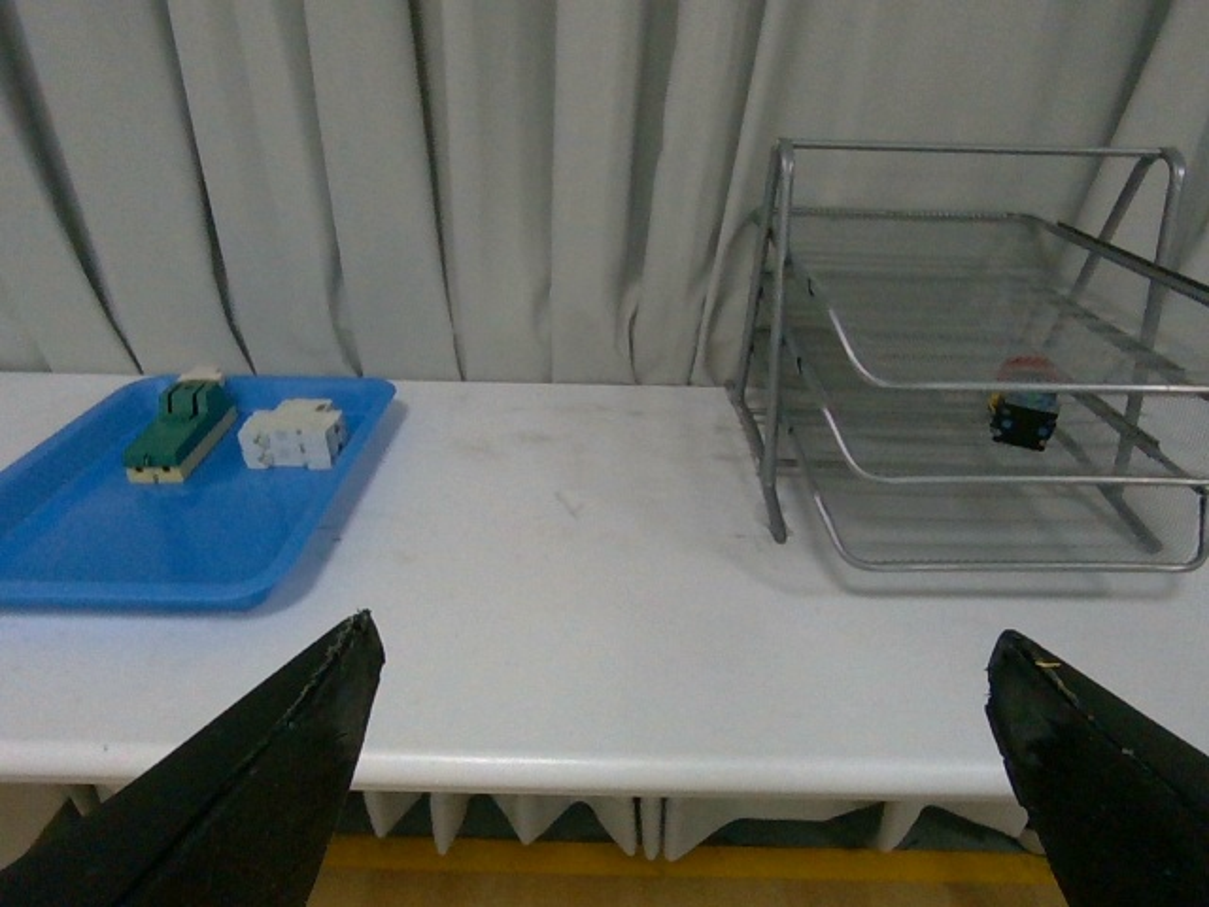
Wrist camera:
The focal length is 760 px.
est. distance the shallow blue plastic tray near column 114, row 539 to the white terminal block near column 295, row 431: 150 mm
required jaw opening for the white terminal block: 83 mm
